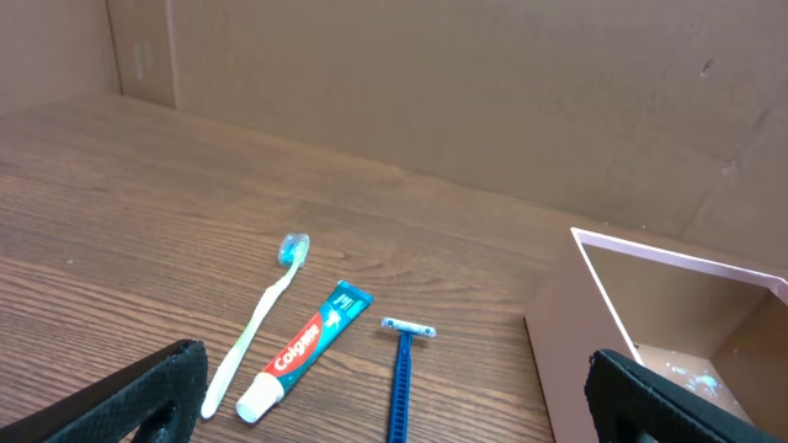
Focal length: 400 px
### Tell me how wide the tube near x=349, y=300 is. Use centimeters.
2.0 cm

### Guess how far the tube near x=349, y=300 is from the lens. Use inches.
13.3 in

